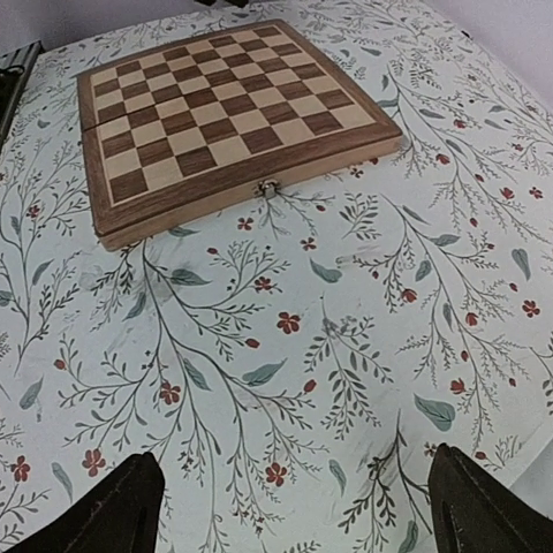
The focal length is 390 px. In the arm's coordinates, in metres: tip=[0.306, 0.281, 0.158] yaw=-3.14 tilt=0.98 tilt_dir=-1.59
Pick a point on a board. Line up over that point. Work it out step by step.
Board: pixel (196, 120)
Going straight down, the gripper lands at: (285, 481)
Offset right in the image ~ -0.082 m
Offset up in the image ~ 0.301 m
Image right, in the arm's axes = (cos(yaw), sin(yaw)) = (cos(-3.14), sin(-3.14)) = (-1.000, -0.002)
Image up, in the arm's axes = (-sin(yaw), cos(yaw)) = (0.002, -1.000)
Move = offset right * image right + offset up * image up = -0.082 * (-1.000, -0.002) + 0.301 * (0.002, -1.000) = (0.083, -0.301) m
New position = tip + move = (0.306, 0.281) + (0.083, -0.301) = (0.389, -0.020) m
Length of the move = sqrt(0.083**2 + (-0.301)**2) = 0.312 m
Lined up before the move (within 0.02 m)? 0.312 >= 0.02, so no
